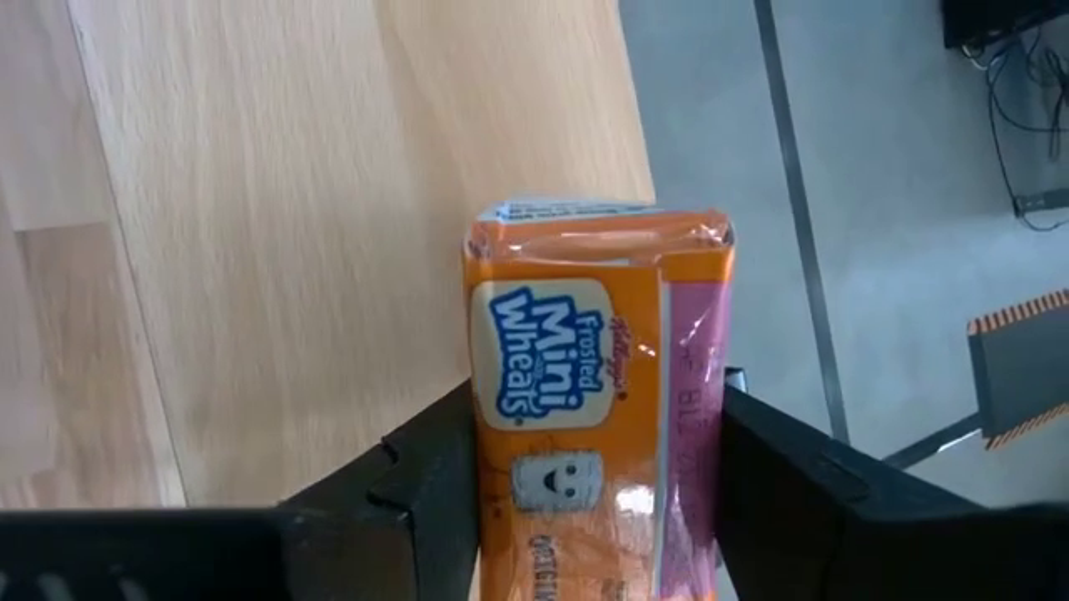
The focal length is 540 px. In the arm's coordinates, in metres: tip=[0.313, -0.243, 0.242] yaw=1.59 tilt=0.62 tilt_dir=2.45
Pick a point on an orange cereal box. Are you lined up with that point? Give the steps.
Orange cereal box: pixel (598, 277)
Going straight down, the gripper lands at: (457, 374)
Gap right in the image: about -0.018 m, after correcting for the viewing angle (in raw pixels, the point is right of the landing spot)
Gap up in the image: about 0.018 m
Image right, in the arm's axes = (cos(yaw), sin(yaw)) = (cos(1.59), sin(1.59)) = (-0.019, 1.000)
Image up, in the arm's axes = (-sin(yaw), cos(yaw)) = (-1.000, -0.019)
Move = gap right * image right + gap up * image up = -0.018 * (-0.019, 1.000) + 0.018 * (-1.000, -0.019) = (-0.018, -0.018) m
Goal = tip + move = (0.313, -0.243) + (-0.018, -0.018) = (0.295, -0.261) m
Distance to move = sqrt((-0.018)^2 + (-0.018)^2) = 0.025 m
Lined up (within 0.02 m)? 0.025 >= 0.02, so no
